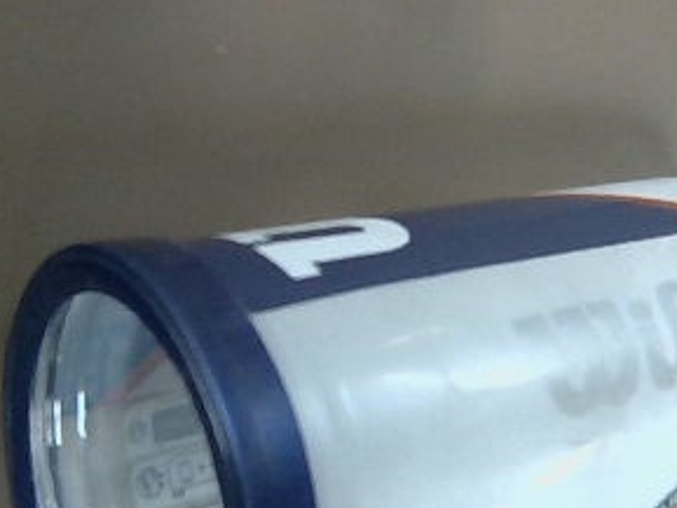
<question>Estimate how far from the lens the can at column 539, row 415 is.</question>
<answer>0.165 m</answer>
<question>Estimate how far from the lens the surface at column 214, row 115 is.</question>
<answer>0.206 m</answer>
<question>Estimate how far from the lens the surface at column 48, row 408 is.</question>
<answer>0.183 m</answer>
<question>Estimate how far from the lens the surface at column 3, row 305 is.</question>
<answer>0.186 m</answer>
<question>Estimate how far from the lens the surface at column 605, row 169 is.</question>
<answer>0.281 m</answer>
